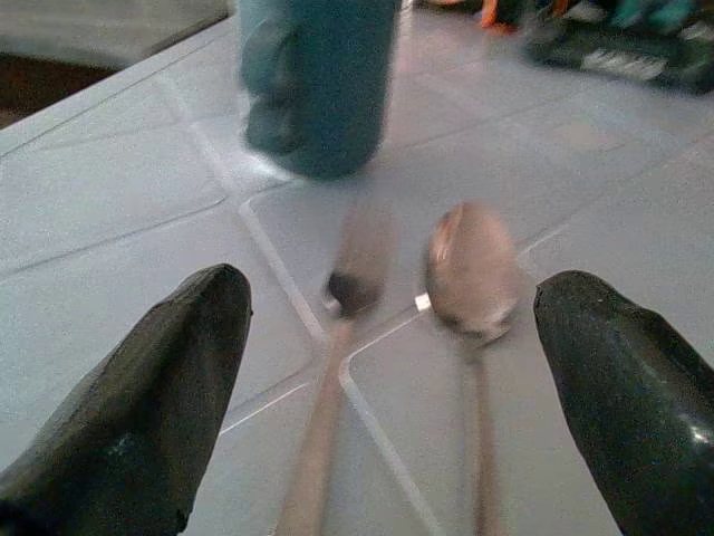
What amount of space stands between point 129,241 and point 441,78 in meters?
0.325

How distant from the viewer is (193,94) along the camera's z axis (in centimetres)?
34.8

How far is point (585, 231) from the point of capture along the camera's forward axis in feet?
0.795

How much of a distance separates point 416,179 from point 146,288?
0.159 m

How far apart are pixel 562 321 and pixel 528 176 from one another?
0.217m

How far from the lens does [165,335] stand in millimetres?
69

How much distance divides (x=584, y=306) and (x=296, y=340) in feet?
0.357

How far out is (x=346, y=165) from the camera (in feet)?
0.769

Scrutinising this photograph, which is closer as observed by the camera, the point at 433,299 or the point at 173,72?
the point at 433,299

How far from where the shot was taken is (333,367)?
0.160m

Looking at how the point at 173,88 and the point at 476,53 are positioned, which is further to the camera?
the point at 476,53

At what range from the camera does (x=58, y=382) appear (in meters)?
0.147

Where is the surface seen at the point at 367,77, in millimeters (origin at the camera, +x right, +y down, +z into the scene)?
(6, -85, 208)

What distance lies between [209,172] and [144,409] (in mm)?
216

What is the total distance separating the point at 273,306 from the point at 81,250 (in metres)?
0.092

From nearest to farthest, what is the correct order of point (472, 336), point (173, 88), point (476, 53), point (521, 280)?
1. point (472, 336)
2. point (521, 280)
3. point (173, 88)
4. point (476, 53)

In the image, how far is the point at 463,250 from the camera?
193mm

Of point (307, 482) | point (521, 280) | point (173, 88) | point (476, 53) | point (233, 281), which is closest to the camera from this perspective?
point (233, 281)

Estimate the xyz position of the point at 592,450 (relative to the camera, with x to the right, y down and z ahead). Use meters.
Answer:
(0.042, 0.033, 0.079)

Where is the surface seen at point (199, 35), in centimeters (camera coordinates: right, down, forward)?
(-16.5, -24.1, 47.8)

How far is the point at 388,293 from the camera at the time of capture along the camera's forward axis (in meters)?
0.191

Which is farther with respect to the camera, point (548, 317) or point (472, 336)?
point (472, 336)

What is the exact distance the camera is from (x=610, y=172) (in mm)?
299
